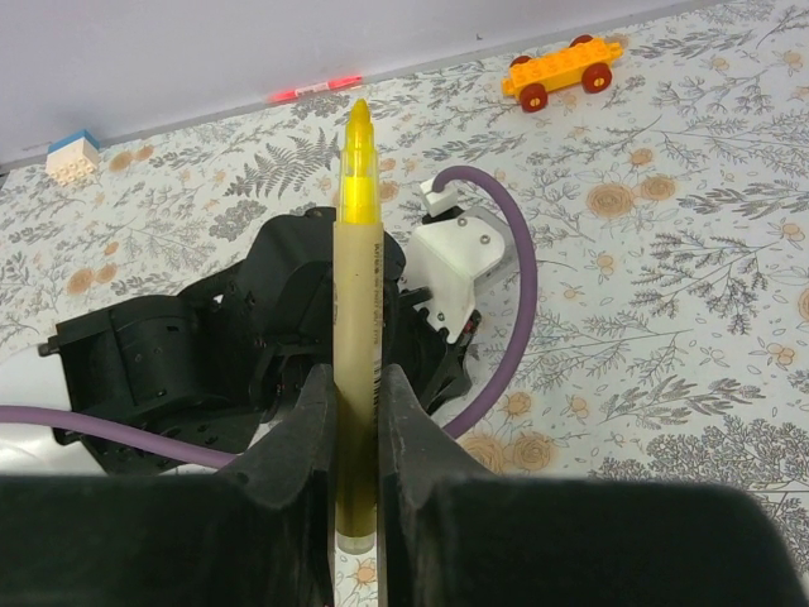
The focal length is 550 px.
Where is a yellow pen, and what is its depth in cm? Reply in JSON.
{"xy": [357, 292], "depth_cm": 11.7}
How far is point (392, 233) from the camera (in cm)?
55.7
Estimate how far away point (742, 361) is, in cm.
39.5
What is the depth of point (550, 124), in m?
0.56
